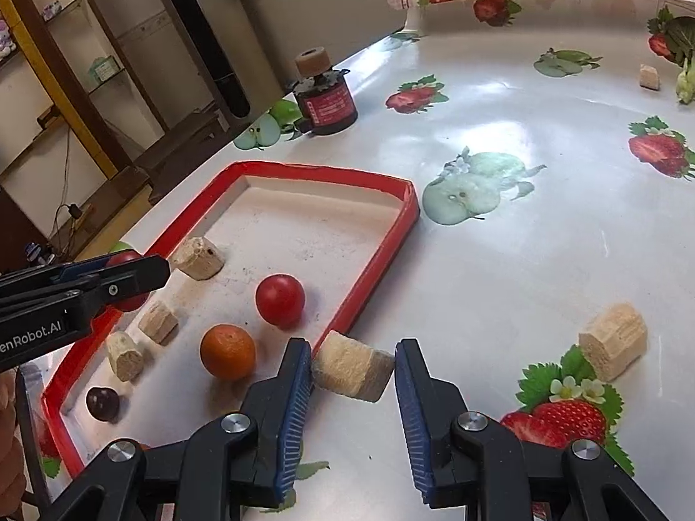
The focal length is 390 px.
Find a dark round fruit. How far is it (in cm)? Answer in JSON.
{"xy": [103, 403], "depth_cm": 22.4}
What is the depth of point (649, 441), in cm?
12.7
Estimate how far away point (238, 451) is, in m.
0.068
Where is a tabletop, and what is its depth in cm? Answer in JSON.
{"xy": [528, 258], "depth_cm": 22.2}
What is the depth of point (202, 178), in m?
0.400
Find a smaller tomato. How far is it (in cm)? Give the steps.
Position in the image: (281, 300)
Endpoints: (274, 325), (285, 273)
Apparent size = sqrt((285 - 274)^2 + (325 - 273)^2) = 53 px
Actual size: about 3.3 cm
Distance = focal length * actual size / apparent size = 390 * 3.3 / 53 = 24.3 cm
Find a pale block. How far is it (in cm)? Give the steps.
Position in the image: (353, 374)
Endpoints: (342, 394), (362, 342)
Apparent size = sqrt((362 - 342)^2 + (394 - 342)^2) = 56 px
Actual size: about 1.7 cm
Distance = focal length * actual size / apparent size = 390 * 1.7 / 56 = 11.8 cm
